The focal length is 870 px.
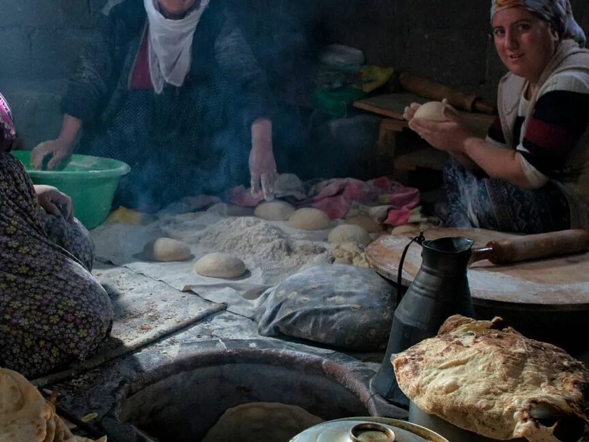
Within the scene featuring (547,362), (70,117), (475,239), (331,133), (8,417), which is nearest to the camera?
(8,417)

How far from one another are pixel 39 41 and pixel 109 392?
3.44 metres

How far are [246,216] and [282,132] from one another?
47.6 inches

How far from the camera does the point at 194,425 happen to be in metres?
2.97

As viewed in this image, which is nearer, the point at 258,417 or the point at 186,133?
the point at 258,417

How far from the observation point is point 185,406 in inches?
116

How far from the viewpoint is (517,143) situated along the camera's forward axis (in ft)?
13.5

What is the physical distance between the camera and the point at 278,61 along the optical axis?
6240 mm

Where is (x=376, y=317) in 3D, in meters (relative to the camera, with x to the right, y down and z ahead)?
(0.28, 0.33, 3.12)

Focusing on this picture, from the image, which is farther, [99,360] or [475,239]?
[475,239]

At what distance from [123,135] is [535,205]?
230cm

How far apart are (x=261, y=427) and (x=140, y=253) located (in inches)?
57.9

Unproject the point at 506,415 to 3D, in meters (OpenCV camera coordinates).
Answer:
(0.48, 0.44, 2.09)

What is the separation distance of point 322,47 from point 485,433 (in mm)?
4657

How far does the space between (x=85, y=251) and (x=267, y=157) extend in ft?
5.06

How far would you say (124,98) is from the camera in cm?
489

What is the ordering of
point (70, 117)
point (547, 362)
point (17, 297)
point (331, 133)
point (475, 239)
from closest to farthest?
point (547, 362) < point (17, 297) < point (475, 239) < point (70, 117) < point (331, 133)

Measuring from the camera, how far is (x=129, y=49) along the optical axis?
16.0 feet

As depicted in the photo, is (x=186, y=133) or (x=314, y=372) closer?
(x=314, y=372)

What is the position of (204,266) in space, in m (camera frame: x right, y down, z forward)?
(-0.40, 0.20, 3.85)

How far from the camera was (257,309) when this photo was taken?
338cm

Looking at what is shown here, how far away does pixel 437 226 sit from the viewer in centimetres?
426

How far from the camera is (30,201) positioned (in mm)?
2874
